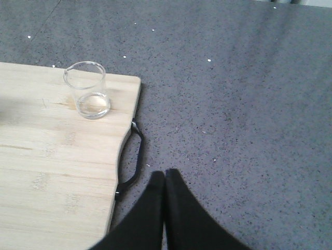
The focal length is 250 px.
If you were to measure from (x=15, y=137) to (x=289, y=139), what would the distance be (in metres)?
0.36

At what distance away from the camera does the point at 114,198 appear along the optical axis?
0.28 meters

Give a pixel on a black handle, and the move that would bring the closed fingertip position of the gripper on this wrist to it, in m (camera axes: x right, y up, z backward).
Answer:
(140, 157), offset (-0.036, -0.015, -0.198)

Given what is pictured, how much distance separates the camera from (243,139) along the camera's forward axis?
0.35m

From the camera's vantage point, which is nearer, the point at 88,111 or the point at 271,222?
the point at 271,222

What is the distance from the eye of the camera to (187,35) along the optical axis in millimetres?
508

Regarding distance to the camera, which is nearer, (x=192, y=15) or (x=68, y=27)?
(x=68, y=27)

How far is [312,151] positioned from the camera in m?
0.35

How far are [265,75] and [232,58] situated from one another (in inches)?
2.61

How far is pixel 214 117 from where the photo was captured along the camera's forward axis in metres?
0.38

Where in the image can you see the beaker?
[87,91]

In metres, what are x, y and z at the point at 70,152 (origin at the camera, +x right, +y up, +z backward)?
(-0.118, -0.039, -0.307)

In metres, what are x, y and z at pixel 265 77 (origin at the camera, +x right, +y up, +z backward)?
(0.169, 0.071, -0.440)

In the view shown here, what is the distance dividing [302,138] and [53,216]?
0.33 metres

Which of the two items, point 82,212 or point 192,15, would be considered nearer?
point 82,212

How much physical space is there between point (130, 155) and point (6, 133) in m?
0.16

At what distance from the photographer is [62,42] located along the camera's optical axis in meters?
0.47

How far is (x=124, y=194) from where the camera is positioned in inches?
11.71

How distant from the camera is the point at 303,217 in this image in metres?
0.29
